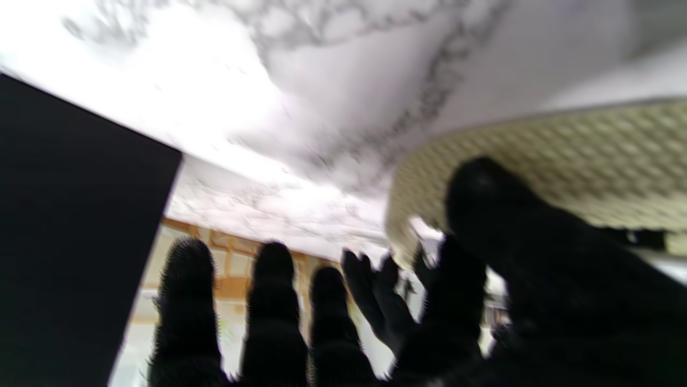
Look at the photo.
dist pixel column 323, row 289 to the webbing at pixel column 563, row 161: 9.7 cm
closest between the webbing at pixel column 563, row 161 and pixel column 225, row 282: The webbing at pixel column 563, row 161
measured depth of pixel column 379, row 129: 12.1 cm
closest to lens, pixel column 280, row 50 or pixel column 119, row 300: Pixel column 280, row 50
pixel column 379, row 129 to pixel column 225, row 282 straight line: 65.8 cm
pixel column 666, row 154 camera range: 6.6 cm
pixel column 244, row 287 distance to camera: 71.4 cm
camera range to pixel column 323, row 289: 12.9 cm
